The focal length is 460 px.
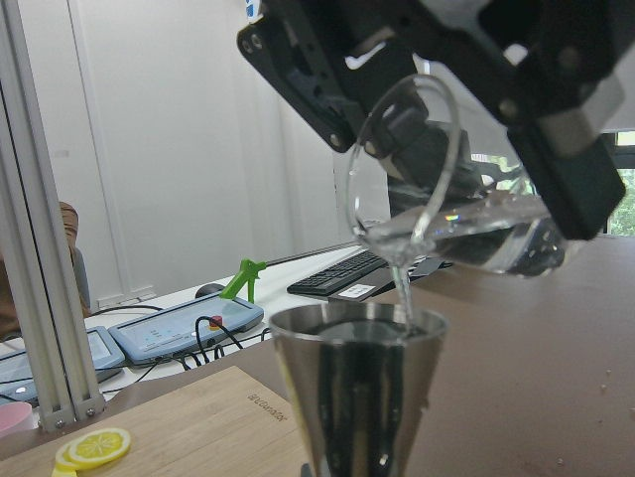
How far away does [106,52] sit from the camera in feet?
7.58

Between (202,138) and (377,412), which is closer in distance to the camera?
(377,412)

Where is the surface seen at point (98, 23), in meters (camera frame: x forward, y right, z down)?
(2.274, -1.084, -1.076)

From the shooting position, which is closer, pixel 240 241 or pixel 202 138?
pixel 202 138

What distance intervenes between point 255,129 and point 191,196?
1.765ft

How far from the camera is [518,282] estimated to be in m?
0.88

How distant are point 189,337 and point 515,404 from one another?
654 millimetres

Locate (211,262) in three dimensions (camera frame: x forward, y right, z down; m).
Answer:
(2.798, -0.644, 0.131)

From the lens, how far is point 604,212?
12.7 centimetres

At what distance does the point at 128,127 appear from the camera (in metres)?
2.42

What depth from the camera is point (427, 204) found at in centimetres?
14.2

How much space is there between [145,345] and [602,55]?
971 mm

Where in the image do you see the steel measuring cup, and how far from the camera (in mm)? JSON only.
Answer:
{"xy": [357, 388], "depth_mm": 124}

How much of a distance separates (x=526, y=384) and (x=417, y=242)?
0.49m

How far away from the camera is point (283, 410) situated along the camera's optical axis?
0.51 meters

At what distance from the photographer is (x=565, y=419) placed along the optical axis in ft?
1.56

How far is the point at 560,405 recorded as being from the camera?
49.7 centimetres

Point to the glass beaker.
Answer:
(446, 214)

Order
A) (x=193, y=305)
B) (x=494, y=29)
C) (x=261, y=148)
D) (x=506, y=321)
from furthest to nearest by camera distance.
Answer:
(x=261, y=148) → (x=193, y=305) → (x=506, y=321) → (x=494, y=29)
